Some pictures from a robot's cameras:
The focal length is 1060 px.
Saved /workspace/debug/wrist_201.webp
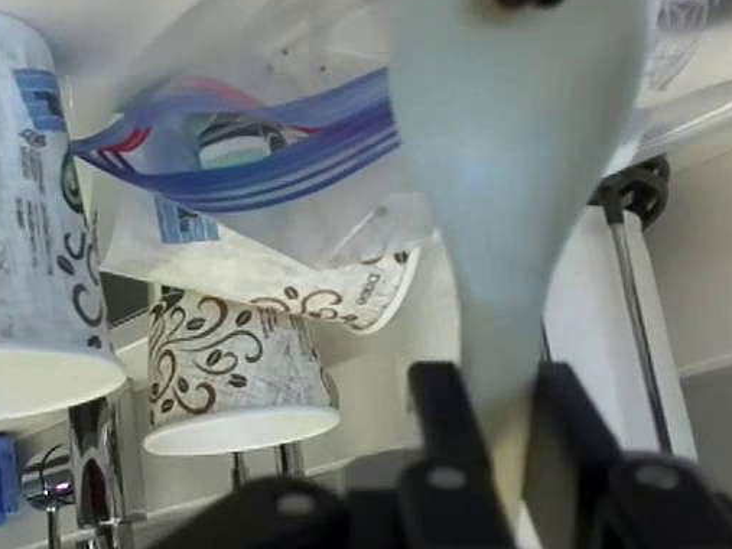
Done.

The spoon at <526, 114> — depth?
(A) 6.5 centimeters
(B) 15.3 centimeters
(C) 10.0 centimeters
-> B
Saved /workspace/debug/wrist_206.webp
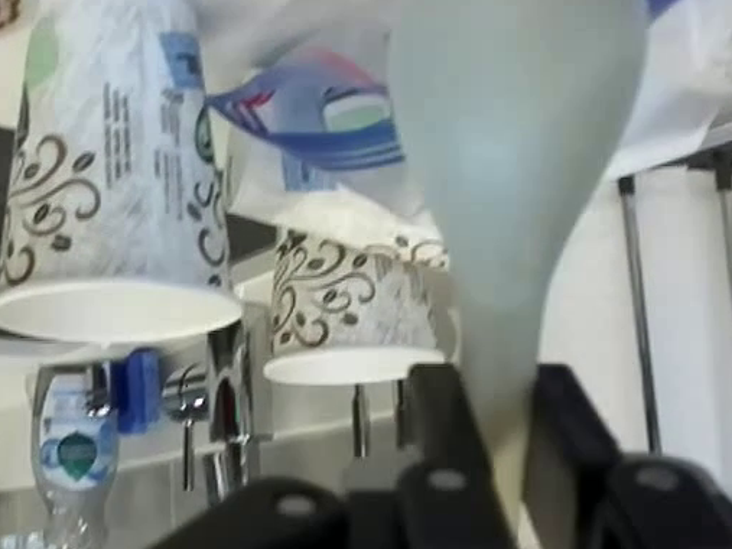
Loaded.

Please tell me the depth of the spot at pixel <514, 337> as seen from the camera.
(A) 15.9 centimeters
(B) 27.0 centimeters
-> A
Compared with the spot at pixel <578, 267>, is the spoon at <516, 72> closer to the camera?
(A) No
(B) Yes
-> B
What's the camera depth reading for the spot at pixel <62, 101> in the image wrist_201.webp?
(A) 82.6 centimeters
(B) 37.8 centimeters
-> B
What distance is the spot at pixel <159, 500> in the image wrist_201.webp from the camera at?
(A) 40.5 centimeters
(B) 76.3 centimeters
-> B
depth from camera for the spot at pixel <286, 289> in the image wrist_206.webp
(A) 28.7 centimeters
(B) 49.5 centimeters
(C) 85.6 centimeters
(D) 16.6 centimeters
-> B
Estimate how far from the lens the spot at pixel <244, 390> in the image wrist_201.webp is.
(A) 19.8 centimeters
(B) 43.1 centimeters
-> B
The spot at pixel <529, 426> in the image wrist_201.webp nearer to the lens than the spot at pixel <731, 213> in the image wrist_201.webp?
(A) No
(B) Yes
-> B
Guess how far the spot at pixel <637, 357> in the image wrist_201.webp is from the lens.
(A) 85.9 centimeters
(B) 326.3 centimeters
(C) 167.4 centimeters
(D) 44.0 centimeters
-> D
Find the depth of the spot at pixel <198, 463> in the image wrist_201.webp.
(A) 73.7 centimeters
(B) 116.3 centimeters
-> A
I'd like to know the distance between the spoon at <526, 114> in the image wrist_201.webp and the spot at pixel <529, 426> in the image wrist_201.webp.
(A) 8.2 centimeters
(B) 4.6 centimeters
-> B
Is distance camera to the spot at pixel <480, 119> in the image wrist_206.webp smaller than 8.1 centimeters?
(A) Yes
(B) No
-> B
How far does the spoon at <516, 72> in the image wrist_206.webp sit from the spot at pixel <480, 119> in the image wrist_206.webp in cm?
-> 0.8 centimeters
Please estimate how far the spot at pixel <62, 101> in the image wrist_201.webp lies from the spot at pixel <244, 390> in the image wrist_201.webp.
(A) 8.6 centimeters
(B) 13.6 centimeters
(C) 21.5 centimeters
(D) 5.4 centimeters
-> B
